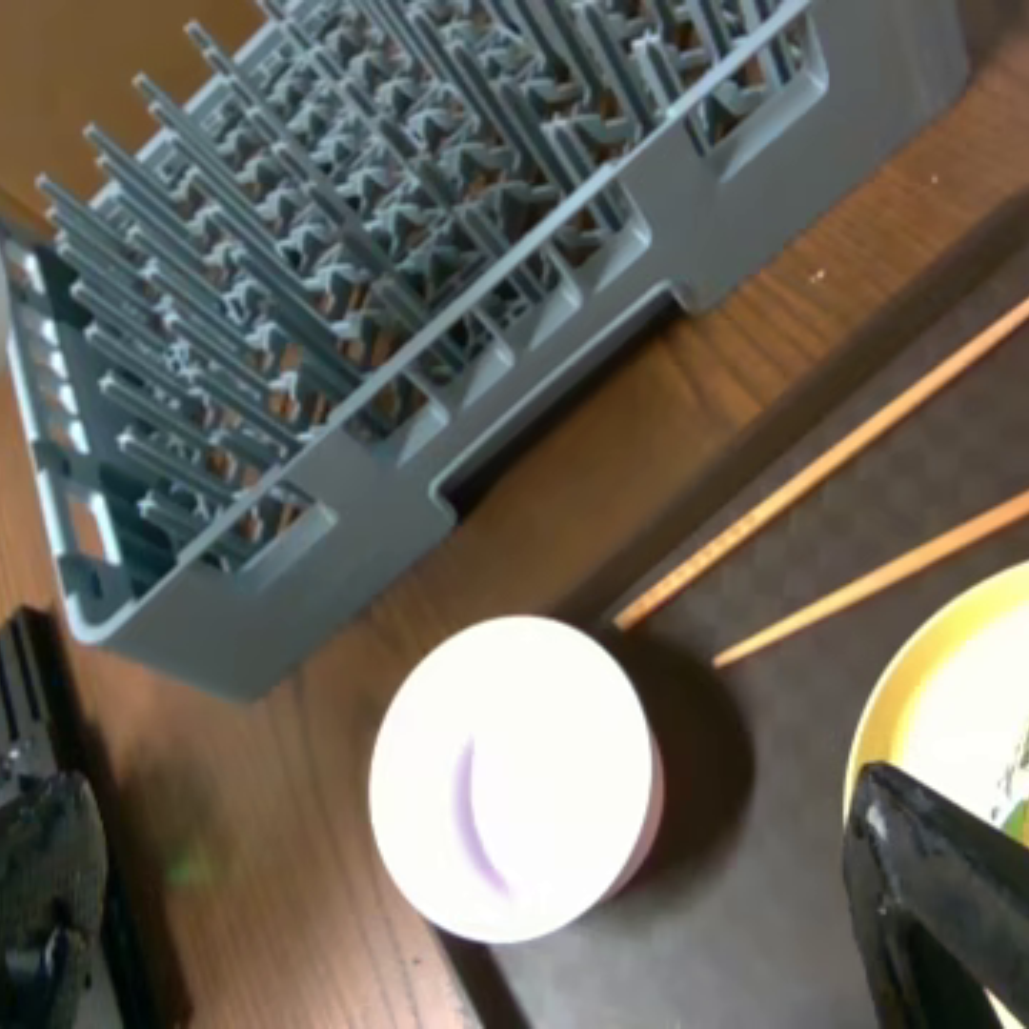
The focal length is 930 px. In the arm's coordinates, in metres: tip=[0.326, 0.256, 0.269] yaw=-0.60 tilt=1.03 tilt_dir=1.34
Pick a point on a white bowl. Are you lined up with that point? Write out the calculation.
White bowl: pixel (515, 758)
Going straight down, the gripper lands at: (888, 967)
Gap right in the image ≈ -0.131 m
Gap up in the image ≈ 0.083 m
Image right, in the arm's axes = (cos(yaw), sin(yaw)) = (cos(-0.60), sin(-0.60)) = (0.825, -0.565)
Image up, in the arm's axes = (-sin(yaw), cos(yaw)) = (0.565, 0.825)
Move = gap right * image right + gap up * image up = -0.131 * (0.825, -0.565) + 0.083 * (0.565, 0.825) = (-0.061, 0.142) m
Goal = tip + move = (0.326, 0.256) + (-0.061, 0.142) = (0.265, 0.398) m
Distance to move = sqrt((-0.061)^2 + 0.142^2) = 0.155 m
Lined up (within 0.02 m)? 0.155 >= 0.02, so no
